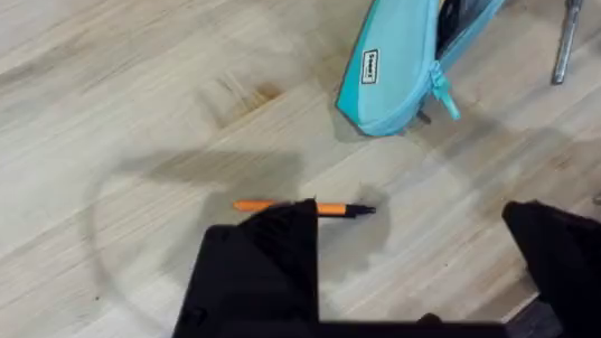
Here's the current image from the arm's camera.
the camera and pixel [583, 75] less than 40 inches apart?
yes
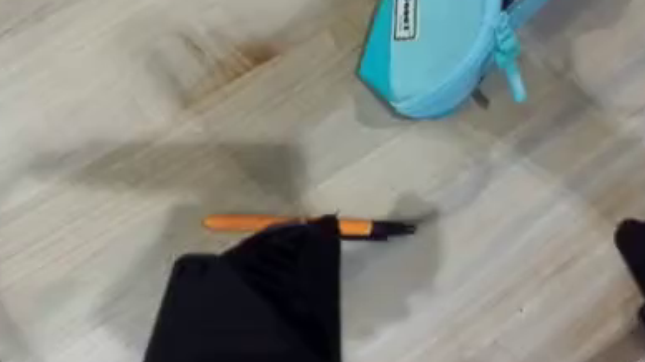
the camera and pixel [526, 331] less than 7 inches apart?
no
